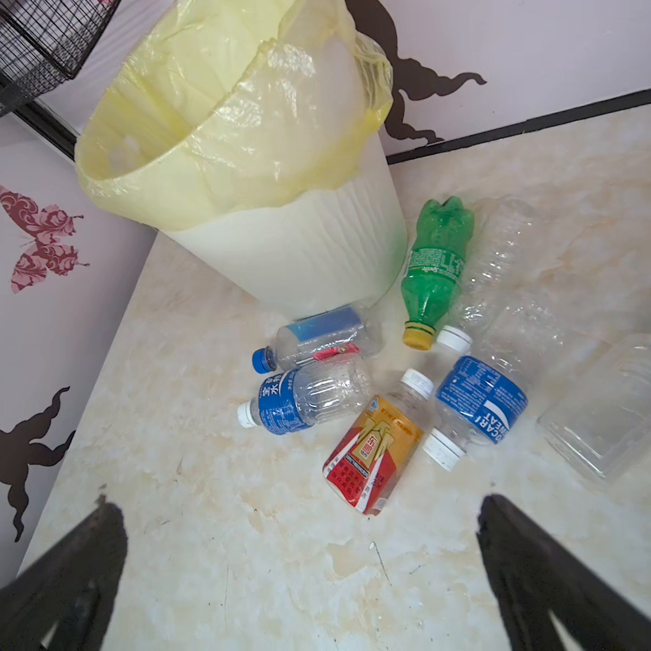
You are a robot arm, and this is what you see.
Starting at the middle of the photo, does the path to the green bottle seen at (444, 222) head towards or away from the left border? Away from.
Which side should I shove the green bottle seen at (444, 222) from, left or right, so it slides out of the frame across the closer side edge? Left.
